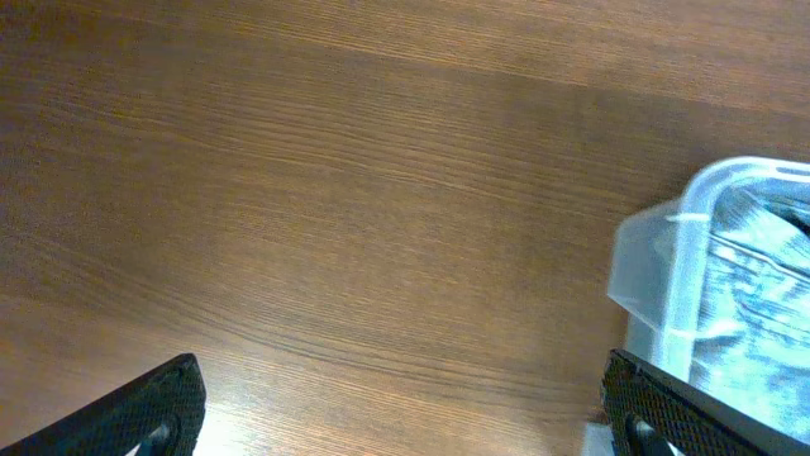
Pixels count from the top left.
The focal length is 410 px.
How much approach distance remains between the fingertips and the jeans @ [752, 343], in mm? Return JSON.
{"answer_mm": 97}

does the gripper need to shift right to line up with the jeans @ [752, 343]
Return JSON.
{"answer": true}

